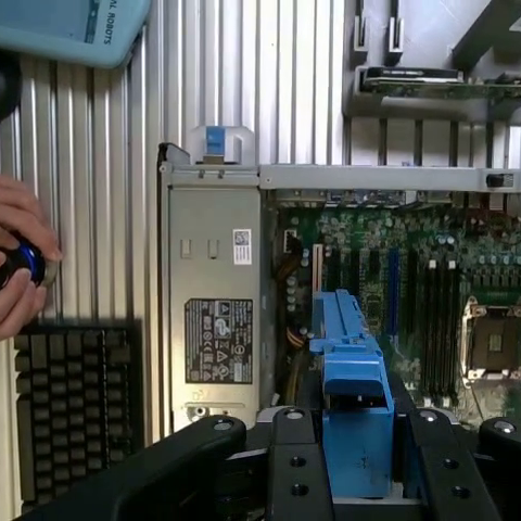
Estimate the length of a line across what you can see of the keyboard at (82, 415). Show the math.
True size: about 12.5 cm
Edge pixels: (18, 419), (139, 413)
Size in the image = sqrt((139 - 18)^2 + (419 - 413)^2) = 121 px
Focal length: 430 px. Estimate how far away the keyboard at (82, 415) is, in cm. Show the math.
Distance from the camera = focal length * true size / size in the image = 430 * 12.5 / 121 = 44.4 cm
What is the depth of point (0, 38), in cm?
42.9
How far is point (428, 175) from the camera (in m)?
0.31
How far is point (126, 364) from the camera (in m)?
0.47
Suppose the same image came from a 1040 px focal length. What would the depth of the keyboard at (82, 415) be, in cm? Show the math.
Distance from the camera = focal length * true size / size in the image = 1040 * 12.5 / 121 = 107.4 cm
